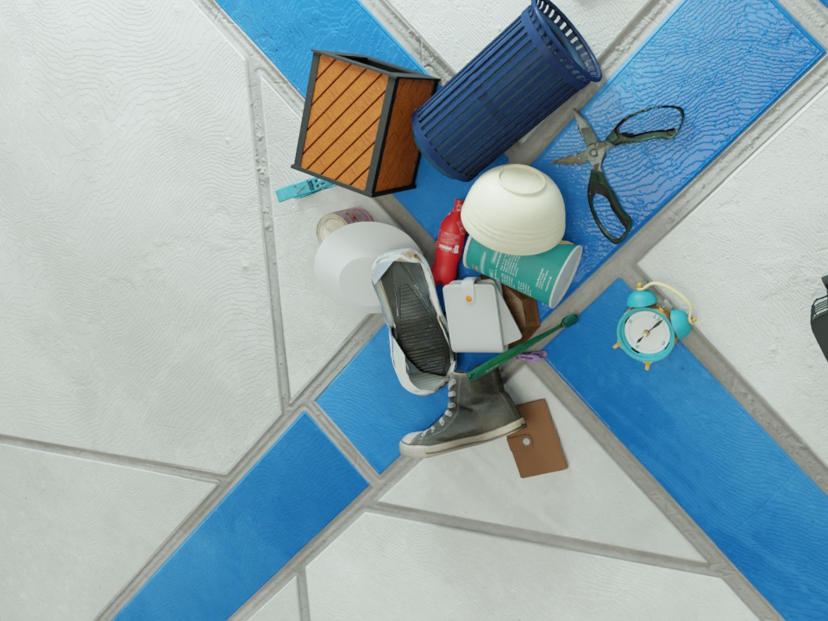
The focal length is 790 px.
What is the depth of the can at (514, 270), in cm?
115.5
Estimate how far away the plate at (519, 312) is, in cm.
123.2
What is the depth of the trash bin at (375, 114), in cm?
117.6
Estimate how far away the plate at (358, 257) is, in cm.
124.5
